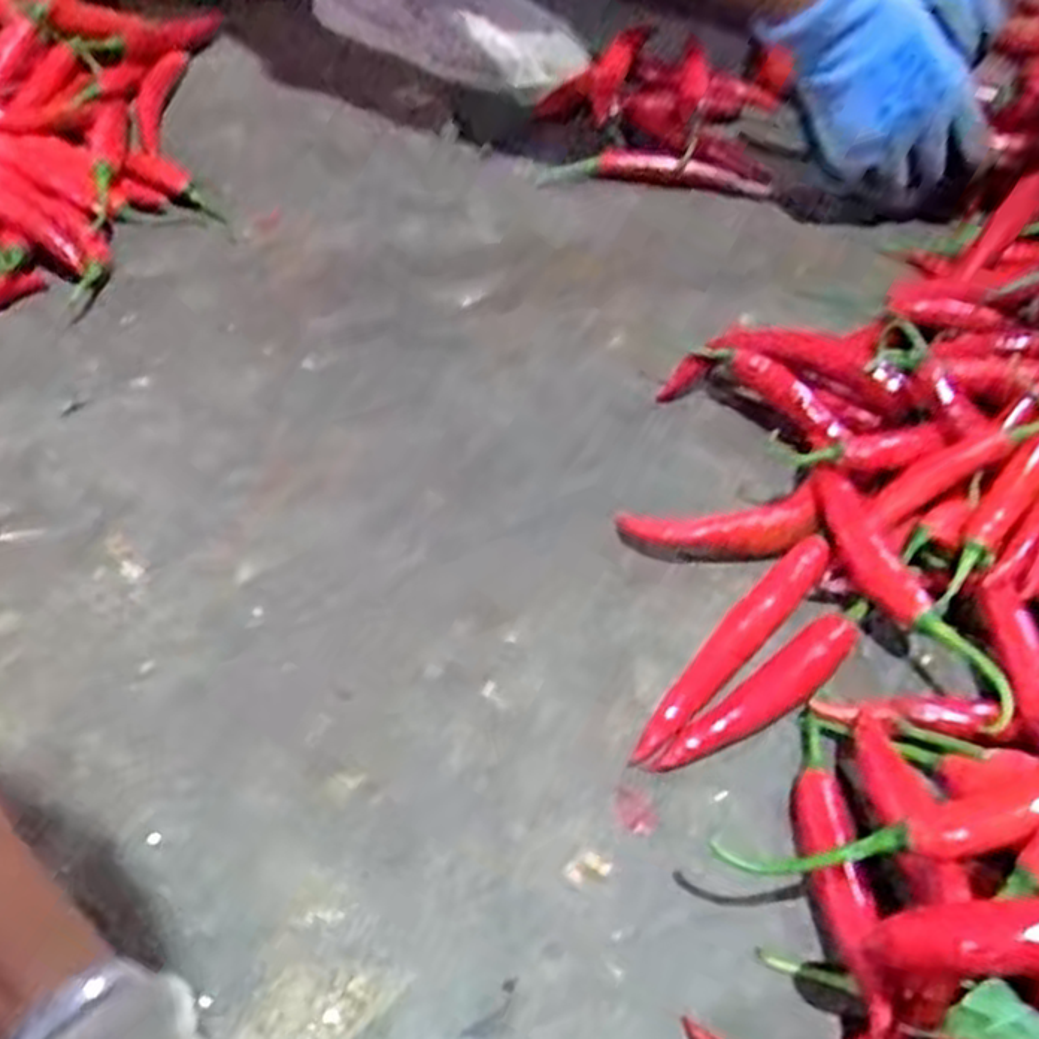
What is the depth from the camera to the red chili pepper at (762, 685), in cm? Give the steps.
Edges: (660, 772), (865, 603)
Physical span across the view ≈ 10.7 cm
Span in pixels = √((865 - 660)² + (772 - 603)²) = 266 px
Focal length ≈ 1090 px
Depth = focal length · physical span / span in pixels = 1090 · 10.7 / 266 = 43.8 cm
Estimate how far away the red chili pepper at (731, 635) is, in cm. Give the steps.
Edges: (827, 540), (632, 754)
Physical span across the view ≈ 12.1 cm
Span in pixels = √((827 - 632)² + (754 - 540)²) = 290 px
Depth = focal length · physical span / span in pixels = 1090 · 12.1 / 290 = 45.5 cm
